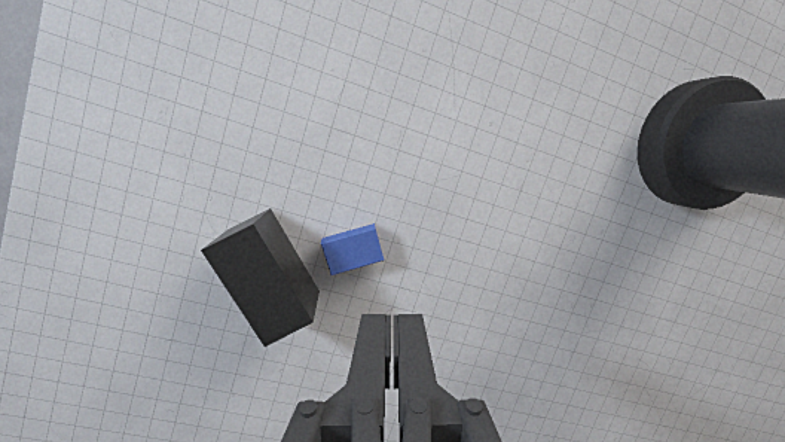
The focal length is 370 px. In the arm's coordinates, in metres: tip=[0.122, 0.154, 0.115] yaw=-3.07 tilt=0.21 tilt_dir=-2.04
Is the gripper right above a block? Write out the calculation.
Block: pixel (351, 249)
Where the gripper would land: (375, 253)
Offset right in the picture ≈ -0.016 m
Offset up in the picture ≈ 0.003 m
Picture right, in the arm's axes = (cos(yaw), sin(yaw)) = (cos(-3.07), sin(-3.07)) = (-0.997, -0.072)
Picture up, in the arm's axes = (-sin(yaw), cos(yaw)) = (0.072, -0.997)
Move = offset right * picture right + offset up * picture up = -0.016 * (-0.997, -0.072) + 0.003 * (0.072, -0.997) = (0.016, -0.002) m
New position = tip + move = (0.122, 0.154) + (0.016, -0.002) = (0.138, 0.152) m
Distance to move = sqrt(0.016^2 + (-0.002)^2) = 0.016 m
Lined up (within 0.02 m)? 0.016 < 0.02, so yes
